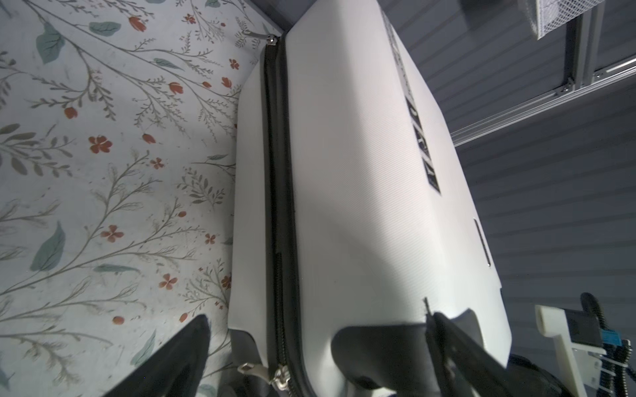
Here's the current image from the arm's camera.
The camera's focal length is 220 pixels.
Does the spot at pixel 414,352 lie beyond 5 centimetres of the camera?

yes

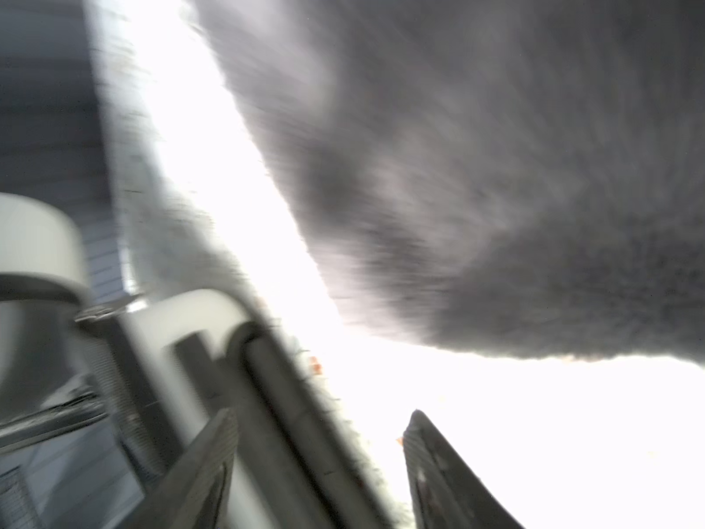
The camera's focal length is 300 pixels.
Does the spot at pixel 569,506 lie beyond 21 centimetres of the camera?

no

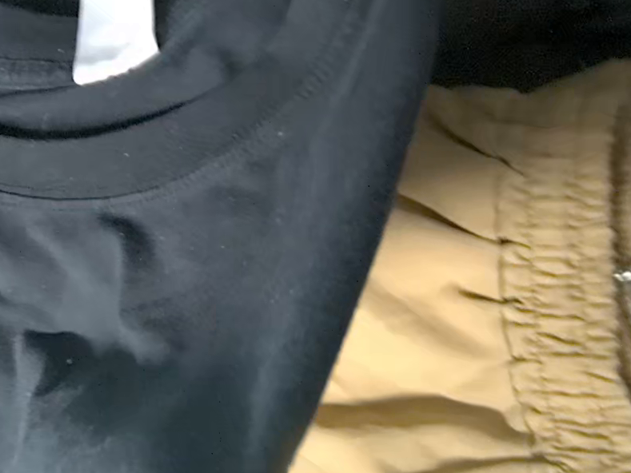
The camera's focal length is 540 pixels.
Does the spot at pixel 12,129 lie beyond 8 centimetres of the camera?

yes

